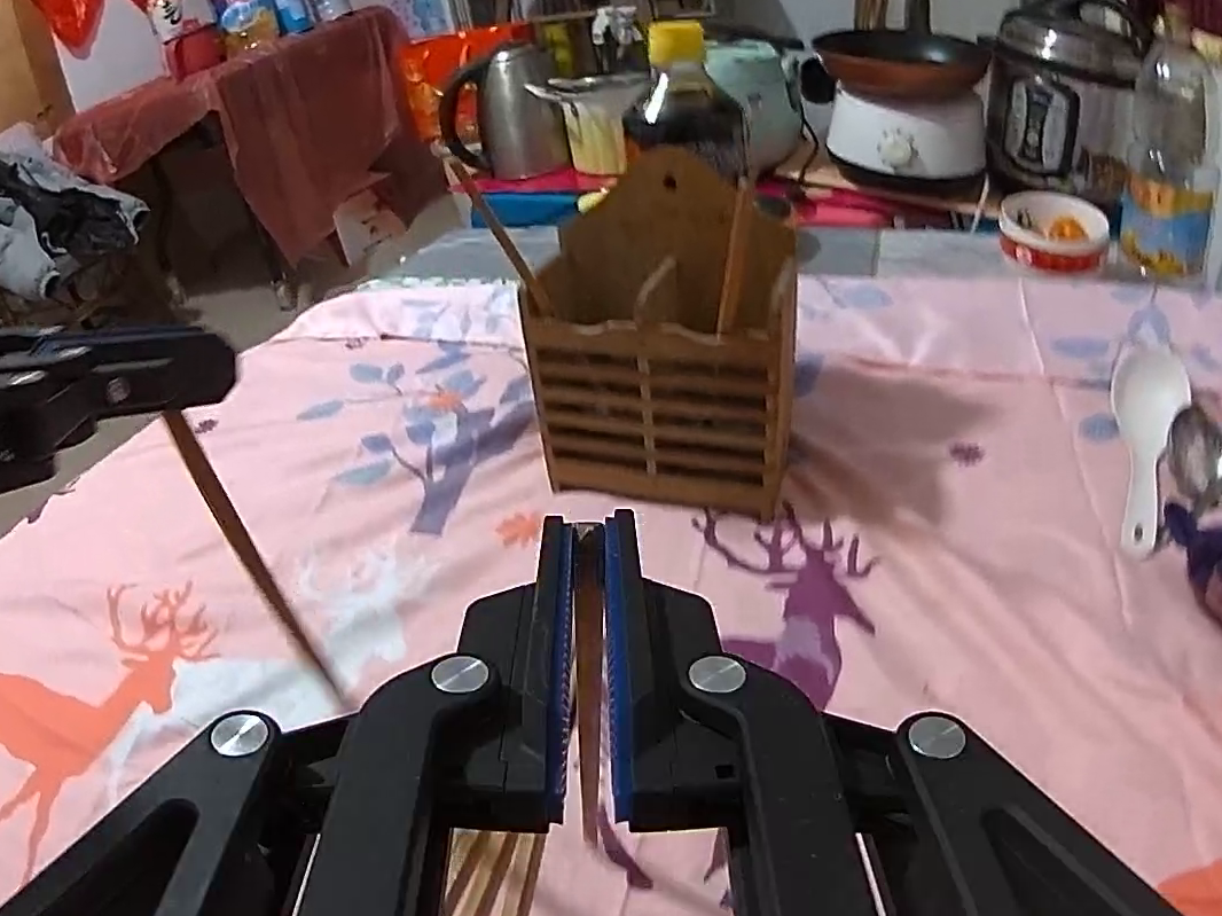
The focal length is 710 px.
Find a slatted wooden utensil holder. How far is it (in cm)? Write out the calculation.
Position in the image: (659, 370)
Edges: (649, 503), (663, 147)
Size in pixels = sqrt((663 - 649)**2 + (503 - 147)**2) = 356 px
Actual size ~ 20.6 cm
Depth = focal length * actual size / size in pixels = 710 * 20.6 / 356 = 41.1 cm
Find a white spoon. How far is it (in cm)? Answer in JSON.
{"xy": [1145, 428], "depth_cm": 37.3}
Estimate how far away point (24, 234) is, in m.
1.38
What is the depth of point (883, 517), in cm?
36.6
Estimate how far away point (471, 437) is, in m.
0.48
